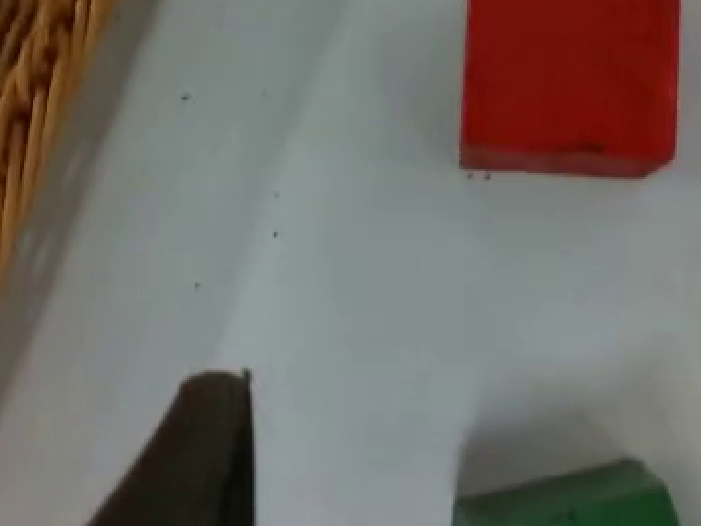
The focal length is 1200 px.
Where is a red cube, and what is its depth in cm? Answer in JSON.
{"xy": [573, 26], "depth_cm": 28.2}
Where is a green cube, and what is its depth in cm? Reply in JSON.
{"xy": [605, 519], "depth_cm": 26.2}
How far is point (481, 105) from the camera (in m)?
0.282
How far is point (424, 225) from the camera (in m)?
0.328
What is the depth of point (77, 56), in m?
0.282
